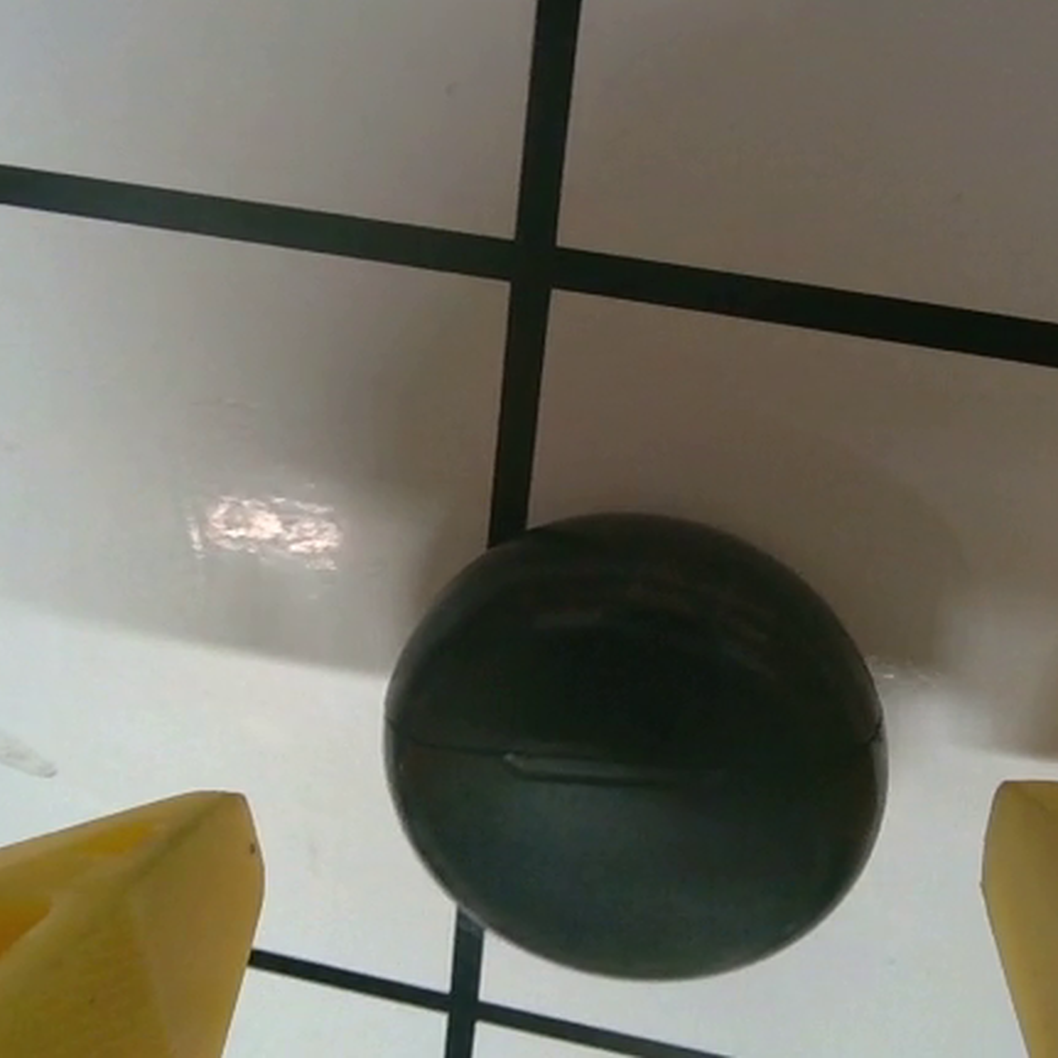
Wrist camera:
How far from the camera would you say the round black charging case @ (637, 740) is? About 3.5 inches.
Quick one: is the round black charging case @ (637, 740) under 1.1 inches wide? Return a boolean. False
